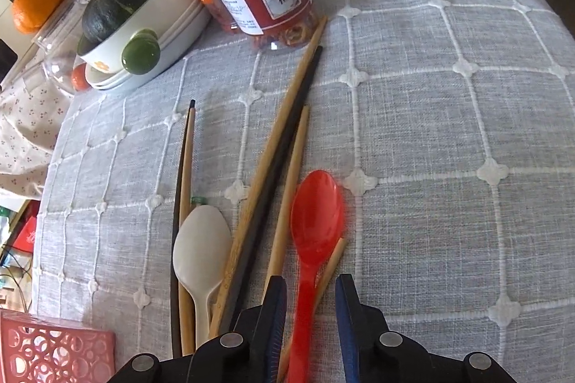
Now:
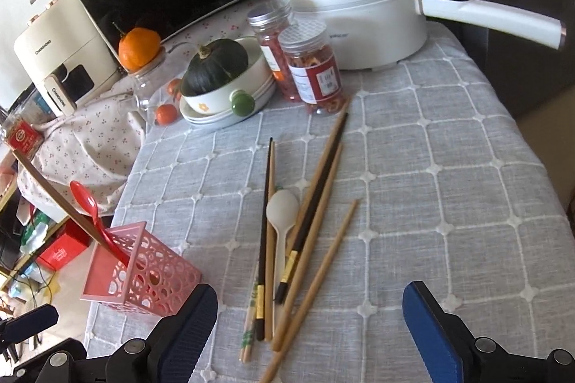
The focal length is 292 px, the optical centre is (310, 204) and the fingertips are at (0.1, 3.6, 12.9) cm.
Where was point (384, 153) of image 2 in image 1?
[393, 129]
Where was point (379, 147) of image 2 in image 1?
[382, 114]
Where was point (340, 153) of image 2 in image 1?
[307, 127]
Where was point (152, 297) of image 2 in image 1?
out of view
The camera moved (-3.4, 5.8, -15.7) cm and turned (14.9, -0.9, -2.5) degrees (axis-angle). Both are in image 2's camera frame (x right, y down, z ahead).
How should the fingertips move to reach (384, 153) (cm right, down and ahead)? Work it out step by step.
In image 1: (393, 129)
Lens distortion: small
Corrected for the turn = (393, 129) rotated by (-14.9, 0.9, 2.5) degrees = (397, 210)
Shift in y = 210 − 153 = 57 px
Pixels from centre = 210 − 204 = 6 px
Depth = (focal length × move down − pixels from centre × move ahead) / shift = (292 × 5.8 − 6 × (-15.7)) / 57 = (1693.6 − (-94.2)) / 57 = 1787.8 / 57 = 31.4 cm
Right of the camera ≈ 8.3 cm
Down from the camera ≈ -5.7 cm
From the fingertips = (right, down, depth) − fingertips = (8.3, -5.7, 31.4) − (0.1, 3.6, 12.9) = (8.2, -9.3, 18.5) cm
Between the fingers? no
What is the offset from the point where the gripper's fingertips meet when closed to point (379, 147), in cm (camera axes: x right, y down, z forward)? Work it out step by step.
In image 1: (382, 114)
Lens distortion: small
Corrected for the turn = (382, 114) rotated by (-14.9, 0.9, 2.5) degrees = (386, 196)
Shift in y = 196 − 147 = 49 px
Pixels from centre = 196 − 204 = -8 px
Depth = (focal length × move down − pixels from centre × move ahead) / shift = (292 × 5.8 − (-8) × (-15.7)) / 49 = (1693.6 − 125.6) / 49 = 1568 / 49 = 32.0 cm
Right of the camera ≈ 7.8 cm
Down from the camera ≈ -6.5 cm
From the fingertips = (right, down, depth) − fingertips = (7.8, -6.5, 32.0) − (0.1, 3.6, 12.9) = (7.7, -10.1, 19.1) cm
Between the fingers? no
